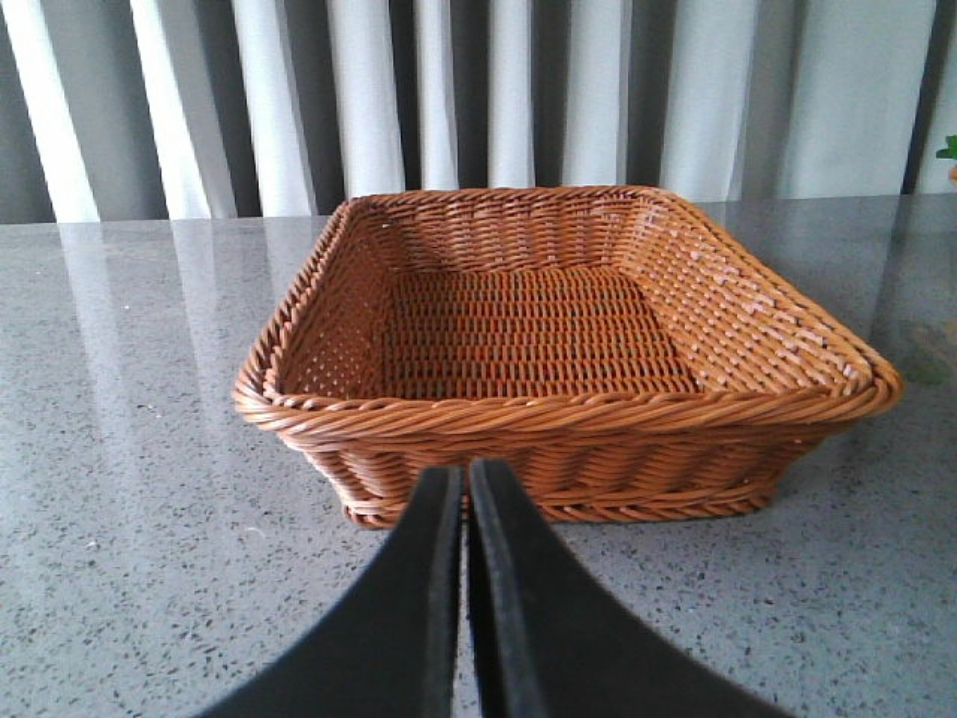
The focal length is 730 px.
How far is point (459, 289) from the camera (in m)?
0.52
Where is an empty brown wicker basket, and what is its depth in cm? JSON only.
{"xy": [568, 403], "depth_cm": 24.7}
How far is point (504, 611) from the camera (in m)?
0.07
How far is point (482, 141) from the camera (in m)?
0.76
